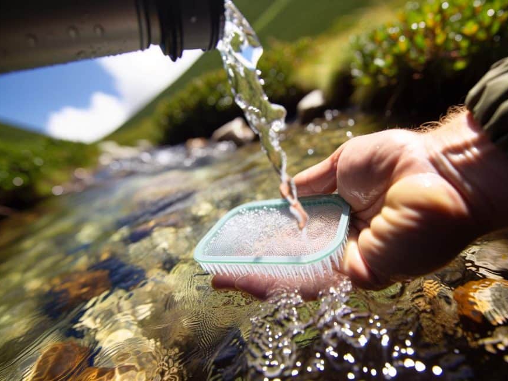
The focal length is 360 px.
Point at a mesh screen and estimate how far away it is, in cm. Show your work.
Location: (277, 232)
Edges: (208, 242), (338, 224)
Apparent size = √((338 − 208)² + (242 − 224)²) = 131 px
Actual size ≈ 7.2 cm
Depth = focal length × actual size / apparent size = 360 × 7.2 / 131 = 19.8 cm
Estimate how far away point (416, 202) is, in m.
0.16
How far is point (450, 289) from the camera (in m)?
0.17
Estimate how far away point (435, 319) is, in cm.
15.6
